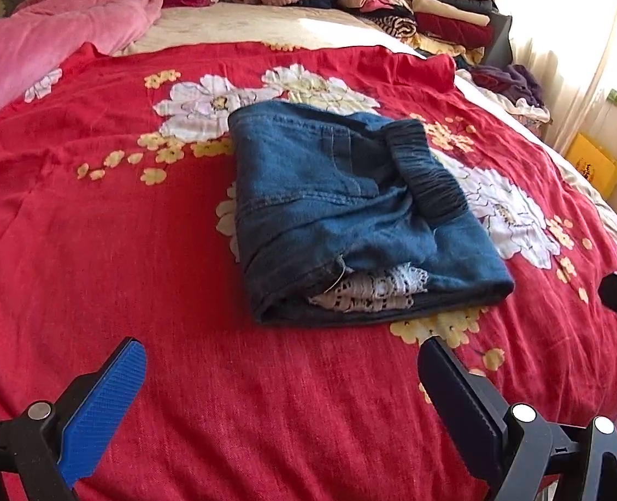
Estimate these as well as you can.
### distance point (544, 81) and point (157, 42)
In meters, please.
Just about 1.858 metres.

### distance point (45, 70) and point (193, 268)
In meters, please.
Just about 0.525 metres.

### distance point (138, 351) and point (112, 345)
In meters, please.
Just about 0.077 metres.

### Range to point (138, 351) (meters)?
Roughly 0.099 metres from the viewpoint.

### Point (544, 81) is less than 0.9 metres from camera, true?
No

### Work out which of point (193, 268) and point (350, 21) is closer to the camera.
Point (193, 268).

